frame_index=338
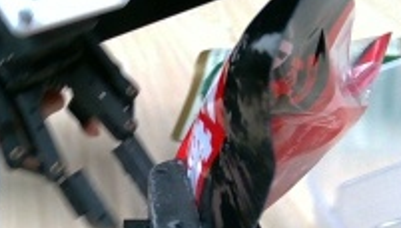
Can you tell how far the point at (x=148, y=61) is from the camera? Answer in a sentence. The depth is 451 mm.
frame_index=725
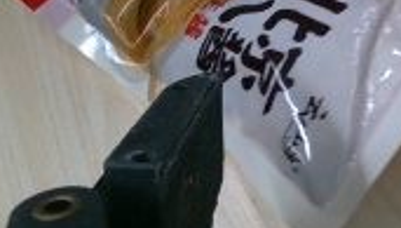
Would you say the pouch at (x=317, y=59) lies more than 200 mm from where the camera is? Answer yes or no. No
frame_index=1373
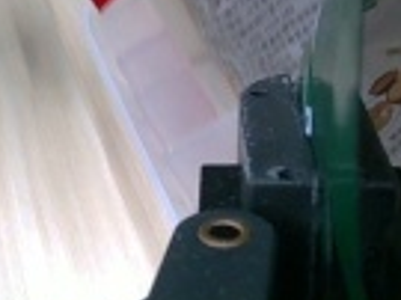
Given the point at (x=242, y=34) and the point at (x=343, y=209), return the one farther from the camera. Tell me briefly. Looks like the point at (x=242, y=34).
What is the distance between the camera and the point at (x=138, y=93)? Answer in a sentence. Its depth is about 298 mm.
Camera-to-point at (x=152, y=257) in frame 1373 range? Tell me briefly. Somewhere near 265 mm.
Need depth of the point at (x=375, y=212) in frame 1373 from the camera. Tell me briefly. 75 mm.
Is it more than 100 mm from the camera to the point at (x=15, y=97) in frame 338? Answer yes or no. Yes
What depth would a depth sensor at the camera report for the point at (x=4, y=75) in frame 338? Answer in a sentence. The point at (x=4, y=75) in frame 338 sits about 222 mm away.
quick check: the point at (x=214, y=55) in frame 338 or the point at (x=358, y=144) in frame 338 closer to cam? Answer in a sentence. It's the point at (x=358, y=144) in frame 338.
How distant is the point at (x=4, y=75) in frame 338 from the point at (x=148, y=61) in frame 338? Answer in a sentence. My estimate is 237 mm.
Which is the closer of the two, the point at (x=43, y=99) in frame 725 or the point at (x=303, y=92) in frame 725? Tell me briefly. Should be the point at (x=303, y=92) in frame 725.
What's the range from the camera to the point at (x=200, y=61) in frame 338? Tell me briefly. About 425 mm.
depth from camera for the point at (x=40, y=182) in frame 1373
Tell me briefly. Maybe 306 mm.
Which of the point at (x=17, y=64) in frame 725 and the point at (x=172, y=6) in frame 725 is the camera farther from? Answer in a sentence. It's the point at (x=17, y=64) in frame 725.
